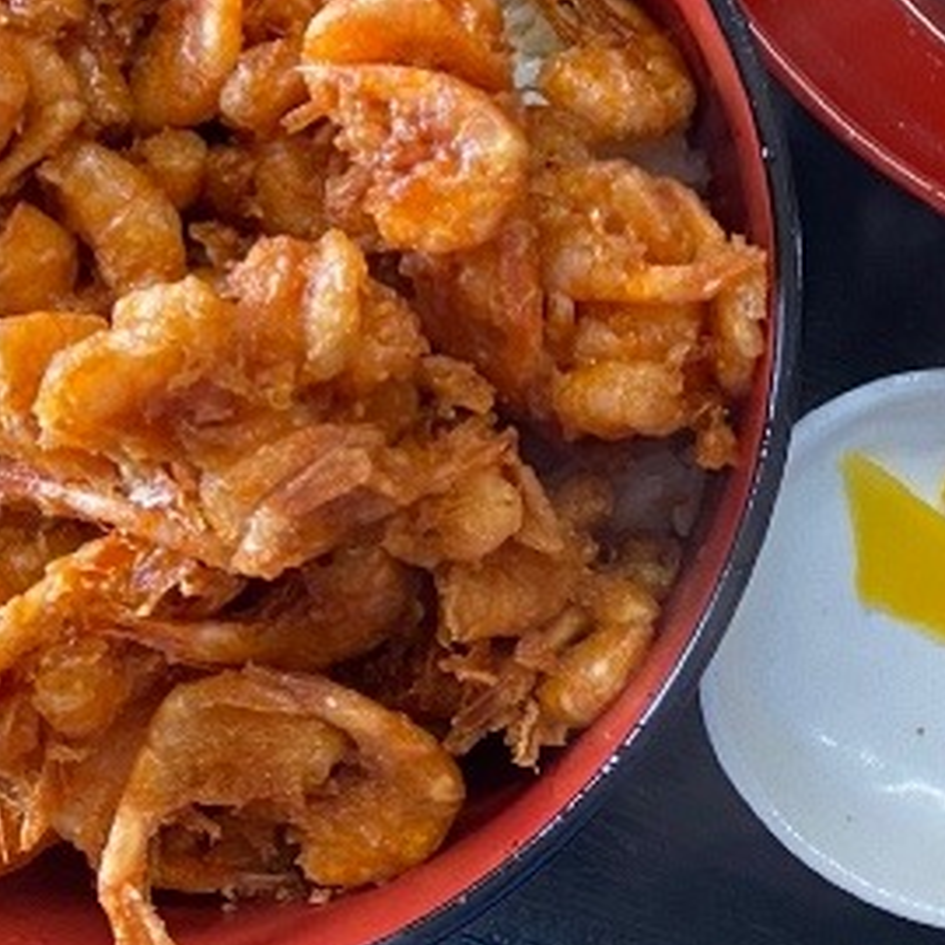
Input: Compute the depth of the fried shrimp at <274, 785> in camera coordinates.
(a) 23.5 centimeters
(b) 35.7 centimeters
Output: b
